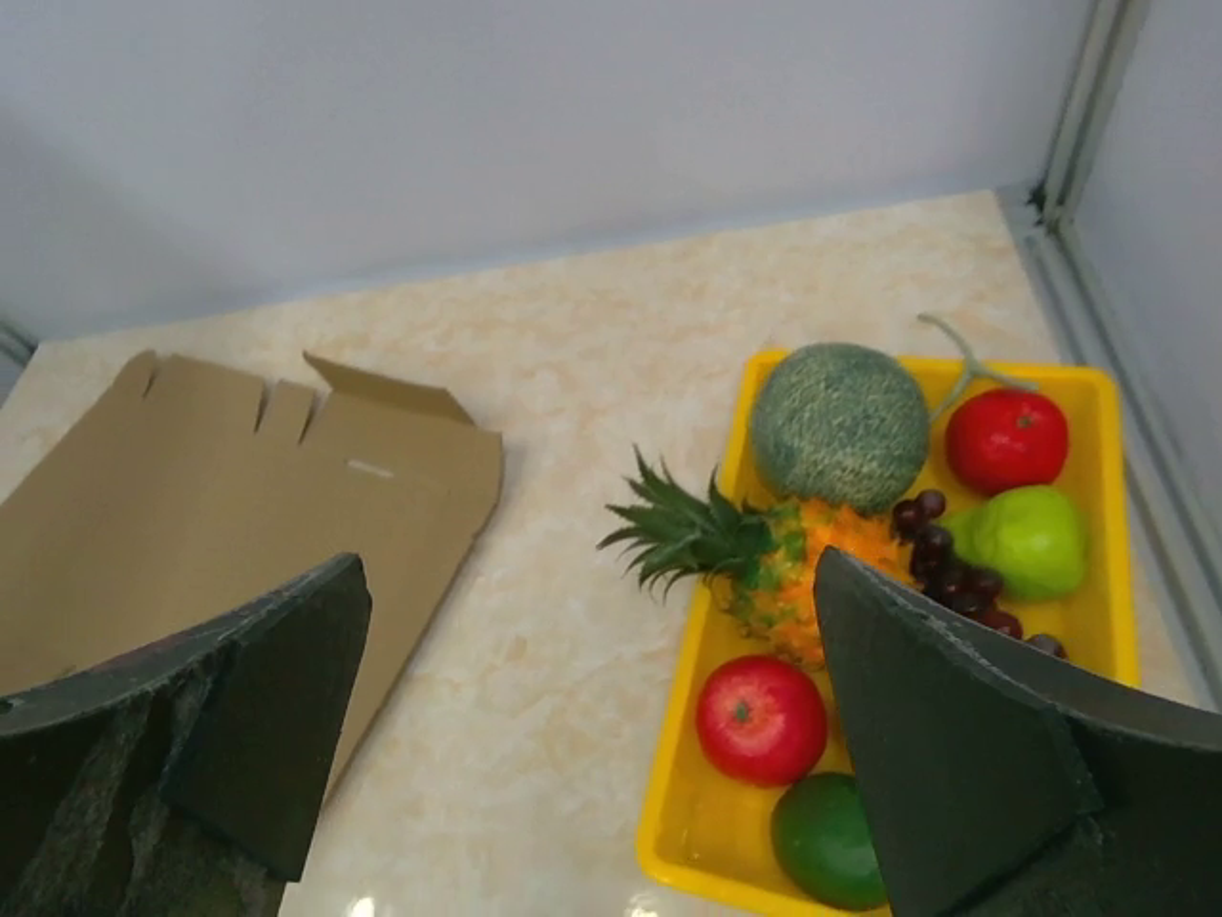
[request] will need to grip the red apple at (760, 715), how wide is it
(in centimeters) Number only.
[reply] 7.3
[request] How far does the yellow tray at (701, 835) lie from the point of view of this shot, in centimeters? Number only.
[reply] 44.7
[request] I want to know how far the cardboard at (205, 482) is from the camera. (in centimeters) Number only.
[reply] 71.9
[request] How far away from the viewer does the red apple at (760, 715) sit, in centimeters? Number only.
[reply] 41.7
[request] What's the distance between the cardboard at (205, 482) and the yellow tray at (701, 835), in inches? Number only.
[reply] 22.1
